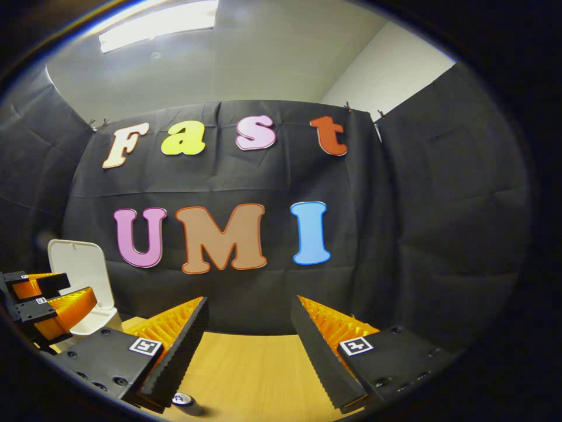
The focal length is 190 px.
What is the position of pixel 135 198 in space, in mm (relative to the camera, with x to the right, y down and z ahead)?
(-682, -86, 732)

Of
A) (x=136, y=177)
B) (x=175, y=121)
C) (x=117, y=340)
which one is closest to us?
(x=117, y=340)

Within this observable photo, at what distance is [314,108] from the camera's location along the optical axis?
951 millimetres

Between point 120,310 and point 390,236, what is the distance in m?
1.384

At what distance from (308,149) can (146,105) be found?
6.388 feet

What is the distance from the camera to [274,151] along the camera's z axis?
33.48 inches

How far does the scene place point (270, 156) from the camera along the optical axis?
0.842m

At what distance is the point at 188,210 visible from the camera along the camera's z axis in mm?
745

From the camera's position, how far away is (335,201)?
0.831 meters

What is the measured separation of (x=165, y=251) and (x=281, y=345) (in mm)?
650

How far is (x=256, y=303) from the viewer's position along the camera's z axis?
2.302 ft

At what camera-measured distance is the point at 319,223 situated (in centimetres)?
80.0

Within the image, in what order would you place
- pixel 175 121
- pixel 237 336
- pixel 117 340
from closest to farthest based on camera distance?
pixel 117 340 < pixel 237 336 < pixel 175 121

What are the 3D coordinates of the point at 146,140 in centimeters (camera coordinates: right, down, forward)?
(-72.7, -48.1, 83.3)

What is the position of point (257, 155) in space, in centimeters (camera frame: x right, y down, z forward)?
(-9.6, -28.8, 84.5)

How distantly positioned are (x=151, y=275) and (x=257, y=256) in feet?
1.603

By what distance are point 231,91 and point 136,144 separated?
1.366 metres

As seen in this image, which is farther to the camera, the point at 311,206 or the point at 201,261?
the point at 311,206

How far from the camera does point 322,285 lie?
0.742 meters

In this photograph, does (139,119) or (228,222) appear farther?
(139,119)

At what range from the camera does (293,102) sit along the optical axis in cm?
95.2

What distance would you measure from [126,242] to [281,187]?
2.507 feet

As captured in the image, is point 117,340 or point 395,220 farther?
point 395,220
